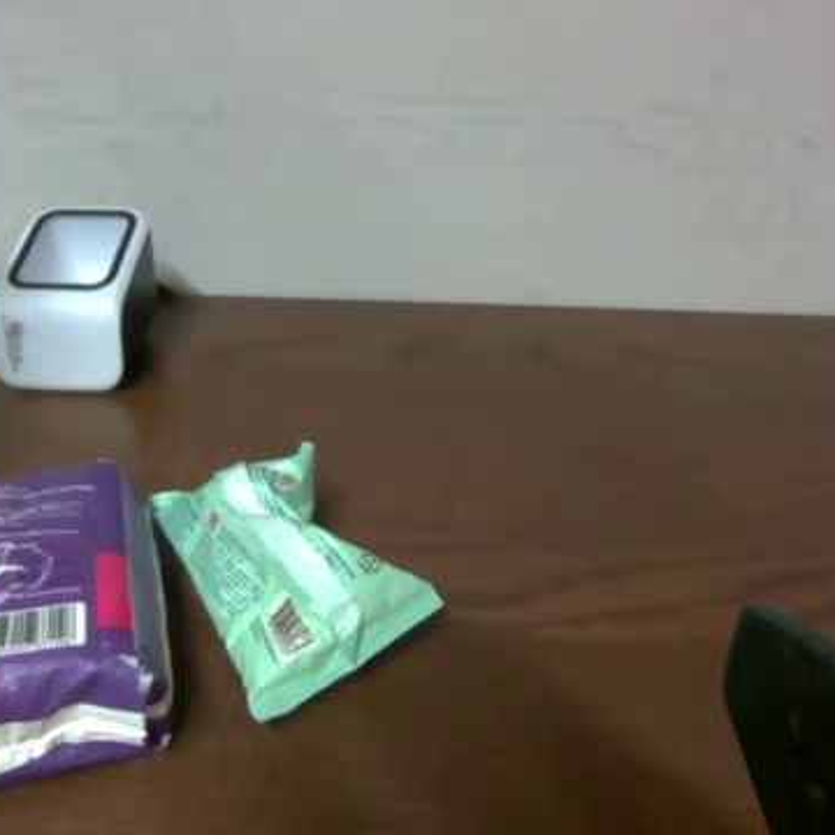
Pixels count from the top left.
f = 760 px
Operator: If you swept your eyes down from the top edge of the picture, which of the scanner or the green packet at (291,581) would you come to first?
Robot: The scanner.
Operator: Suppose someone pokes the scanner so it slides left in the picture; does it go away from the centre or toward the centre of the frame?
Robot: Away from the centre.
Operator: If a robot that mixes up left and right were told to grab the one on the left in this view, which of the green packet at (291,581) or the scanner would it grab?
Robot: The green packet.
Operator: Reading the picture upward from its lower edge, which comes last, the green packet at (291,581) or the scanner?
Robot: The scanner.
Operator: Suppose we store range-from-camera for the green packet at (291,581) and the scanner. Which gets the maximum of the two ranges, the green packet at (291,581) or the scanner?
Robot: The scanner.
